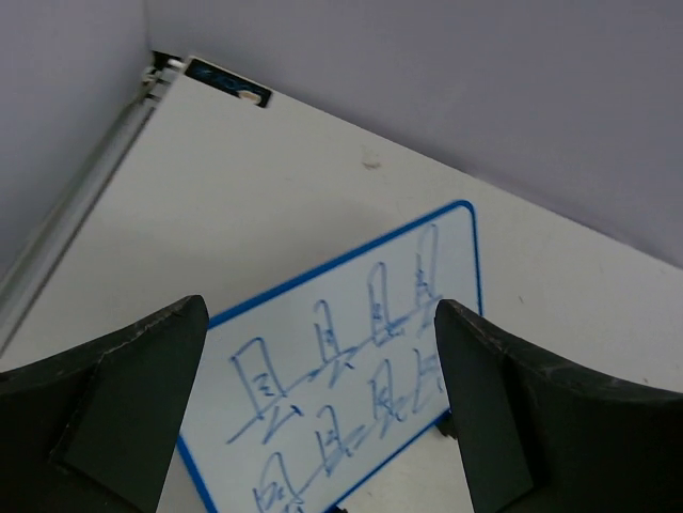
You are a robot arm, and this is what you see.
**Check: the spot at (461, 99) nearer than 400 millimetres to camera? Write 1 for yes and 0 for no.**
0

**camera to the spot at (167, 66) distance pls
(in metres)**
0.532 metres

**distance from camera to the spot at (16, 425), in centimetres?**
6.4 centimetres

